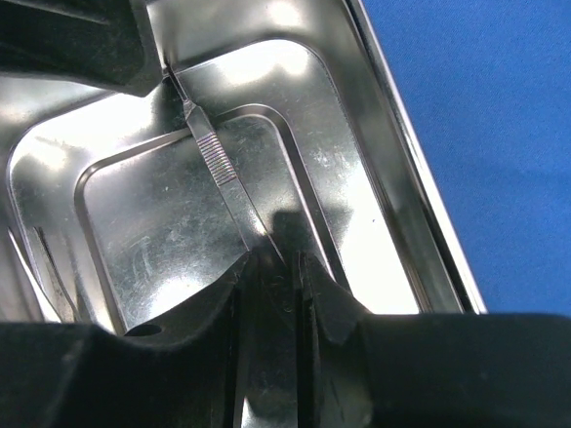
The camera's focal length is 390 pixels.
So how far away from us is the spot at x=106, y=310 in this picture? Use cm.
15.4 centimeters or so.
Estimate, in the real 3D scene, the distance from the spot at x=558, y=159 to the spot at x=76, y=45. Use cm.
About 17.7 centimeters.
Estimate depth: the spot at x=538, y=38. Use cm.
Close to 15.7 centimeters.
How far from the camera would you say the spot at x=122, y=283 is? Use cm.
I'd say 15.4 centimeters.
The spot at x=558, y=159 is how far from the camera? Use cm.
Estimated at 15.2 centimeters.
